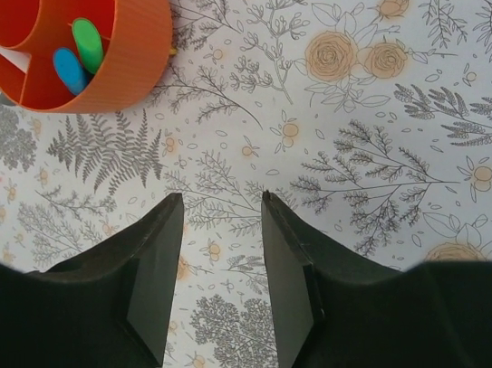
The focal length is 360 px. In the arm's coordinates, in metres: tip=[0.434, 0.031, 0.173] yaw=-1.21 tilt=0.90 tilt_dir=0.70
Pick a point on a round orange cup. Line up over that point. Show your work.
Round orange cup: at (30, 6)
Going straight down, the gripper lands at: (299, 171)
Gap right in the image ≈ -0.195 m
Gap up in the image ≈ 0.131 m
Image right, in the arm's axes = (cos(yaw), sin(yaw)) = (cos(-1.21), sin(-1.21)) = (0.353, -0.936)
Image up, in the arm's axes = (-sin(yaw), cos(yaw)) = (0.936, 0.353)
Move = gap right × image right + gap up × image up = -0.195 × (0.353, -0.936) + 0.131 × (0.936, 0.353) = (0.054, 0.229) m
Goal = tip + move = (0.434, 0.031) + (0.054, 0.229) = (0.488, 0.260) m
Length of the move = √(0.054² + 0.229²) = 0.235 m
Lined up already (within 0.02 m)? 0.235 ≥ 0.02, so no
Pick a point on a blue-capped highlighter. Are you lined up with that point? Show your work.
Blue-capped highlighter: at (71, 71)
Going straight down, the gripper lands at: (299, 171)
Gap right in the image ≈ -0.127 m
Gap up in the image ≈ 0.070 m
Image right, in the arm's axes = (cos(yaw), sin(yaw)) = (cos(-1.21), sin(-1.21)) = (0.353, -0.936)
Image up, in the arm's axes = (-sin(yaw), cos(yaw)) = (0.936, 0.353)
Move = gap right × image right + gap up × image up = -0.127 × (0.353, -0.936) + 0.070 × (0.936, 0.353) = (0.021, 0.144) m
Goal = tip + move = (0.434, 0.031) + (0.021, 0.144) = (0.455, 0.175) m
Length of the move = √(0.021² + 0.144²) = 0.146 m
Lined up (within 0.02 m)? 0.146 ≥ 0.02, so no
